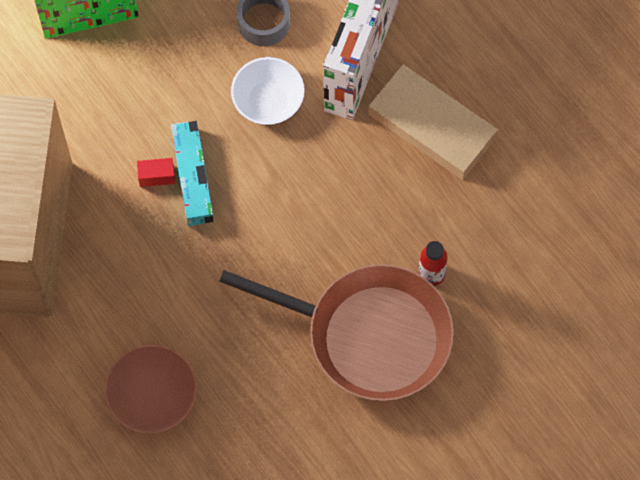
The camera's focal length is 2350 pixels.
The picture puts the pan at (373, 329) at a depth of 3.98m.
The box at (156, 172) lies at roughly 4.04m from the camera.
In this image, the depth of the surface at (419, 144) is roughly 4.07m.
From where the picture was taken, the bowl at (267, 90) is about 4.13m away.
The surface at (391, 242) lies at roughly 4.04m from the camera.
Taking depth into account, the box at (156, 172) and the bowl at (267, 90) are 0.26m apart.
